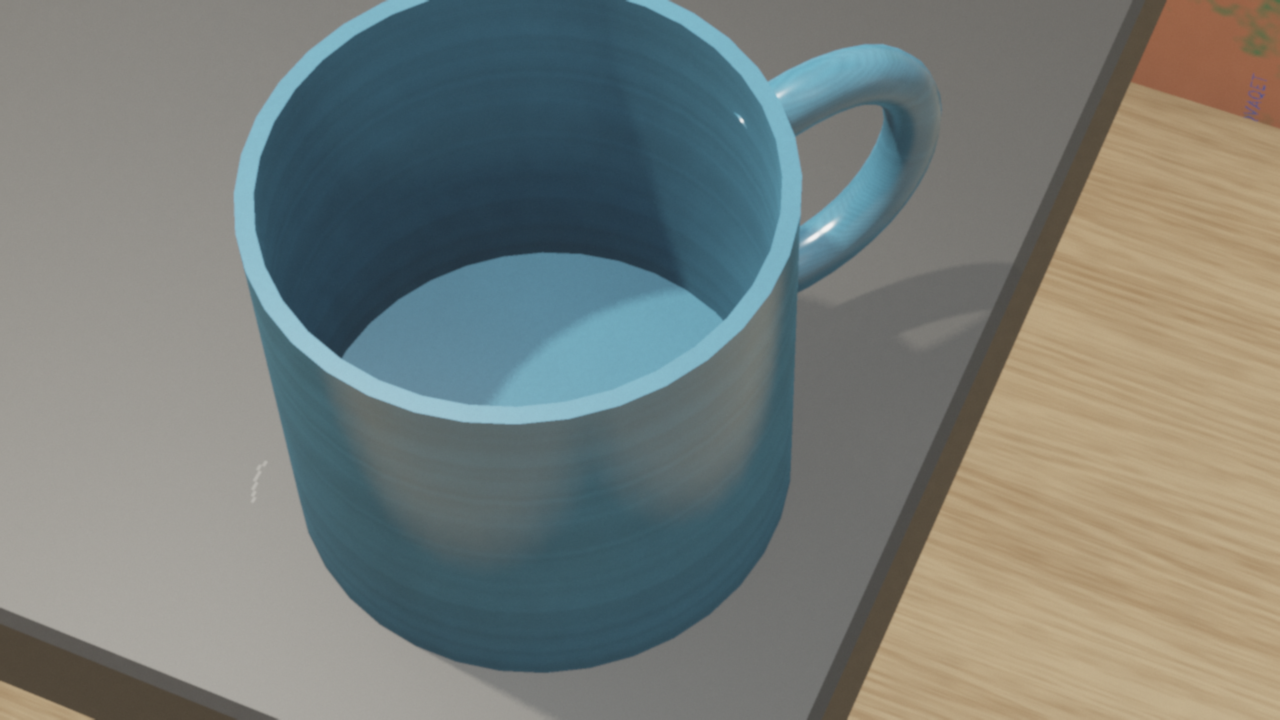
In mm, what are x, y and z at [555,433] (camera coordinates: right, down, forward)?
(-12, 11, 413)

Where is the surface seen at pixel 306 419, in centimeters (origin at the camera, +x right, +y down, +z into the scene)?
(-5.2, 0.9, 43.8)

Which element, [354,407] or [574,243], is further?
[574,243]

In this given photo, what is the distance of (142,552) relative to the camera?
48.9 centimetres

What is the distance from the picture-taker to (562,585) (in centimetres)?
45.1

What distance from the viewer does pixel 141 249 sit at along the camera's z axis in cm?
52.6

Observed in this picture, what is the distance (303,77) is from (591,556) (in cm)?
8.8

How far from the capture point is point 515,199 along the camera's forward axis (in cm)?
50.4

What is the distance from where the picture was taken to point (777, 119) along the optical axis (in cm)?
44.0

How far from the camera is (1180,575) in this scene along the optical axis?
131.7 cm

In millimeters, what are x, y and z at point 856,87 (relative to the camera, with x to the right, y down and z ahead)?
(35, -44, 458)

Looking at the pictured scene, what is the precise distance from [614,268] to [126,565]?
10.2 cm

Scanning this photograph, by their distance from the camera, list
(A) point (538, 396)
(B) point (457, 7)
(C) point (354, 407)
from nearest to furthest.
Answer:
(C) point (354, 407) < (B) point (457, 7) < (A) point (538, 396)

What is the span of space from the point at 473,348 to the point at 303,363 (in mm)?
88

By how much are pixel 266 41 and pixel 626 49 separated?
114 mm

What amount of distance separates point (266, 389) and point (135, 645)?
2.15 inches

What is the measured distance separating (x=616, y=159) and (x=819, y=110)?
1.90 inches

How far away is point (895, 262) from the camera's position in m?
0.52

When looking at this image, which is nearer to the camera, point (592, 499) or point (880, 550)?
point (592, 499)

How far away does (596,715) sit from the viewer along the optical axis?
470mm

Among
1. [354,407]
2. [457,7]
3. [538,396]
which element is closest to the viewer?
[354,407]

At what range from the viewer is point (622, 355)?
505 millimetres
